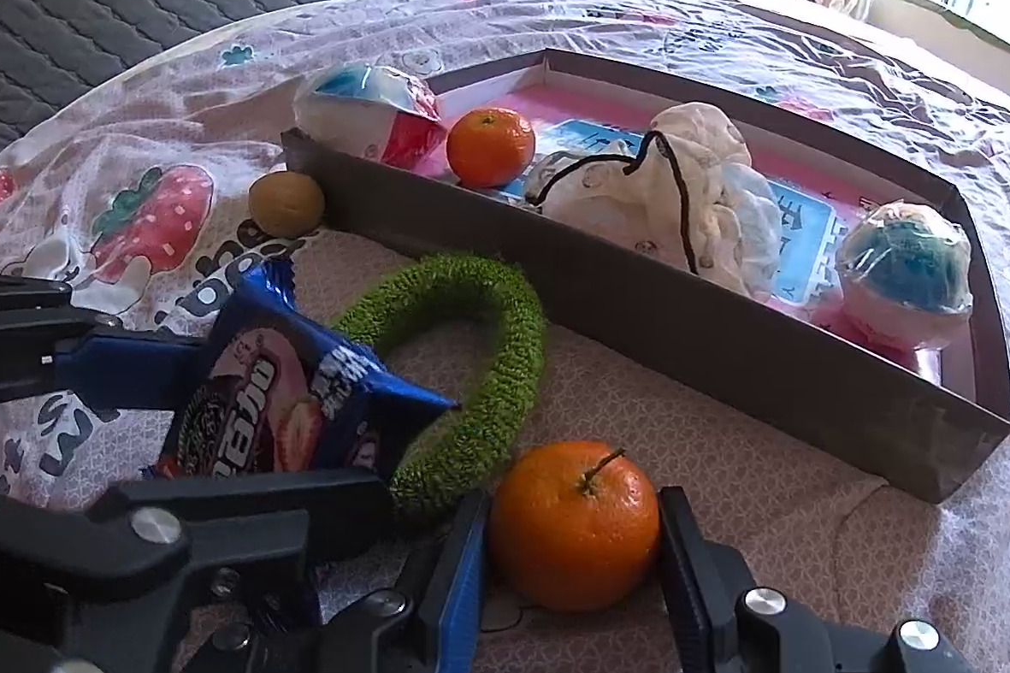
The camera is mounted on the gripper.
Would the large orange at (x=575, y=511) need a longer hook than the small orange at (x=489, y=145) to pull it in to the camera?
No.

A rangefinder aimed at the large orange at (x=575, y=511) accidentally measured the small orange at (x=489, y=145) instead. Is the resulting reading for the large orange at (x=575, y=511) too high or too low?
Too high.

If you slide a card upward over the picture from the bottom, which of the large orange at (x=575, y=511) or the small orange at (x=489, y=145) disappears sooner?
The large orange.

